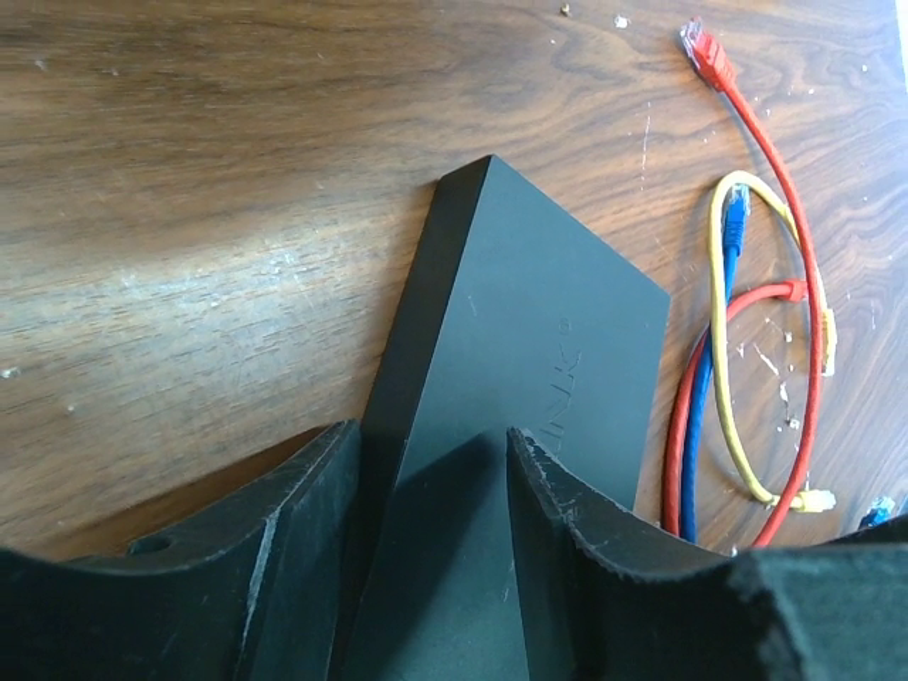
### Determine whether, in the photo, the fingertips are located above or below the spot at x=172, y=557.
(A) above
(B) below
A

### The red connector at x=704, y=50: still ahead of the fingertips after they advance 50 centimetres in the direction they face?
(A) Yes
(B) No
B

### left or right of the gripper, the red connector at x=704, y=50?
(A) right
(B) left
A

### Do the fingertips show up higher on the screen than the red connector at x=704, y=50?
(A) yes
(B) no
B

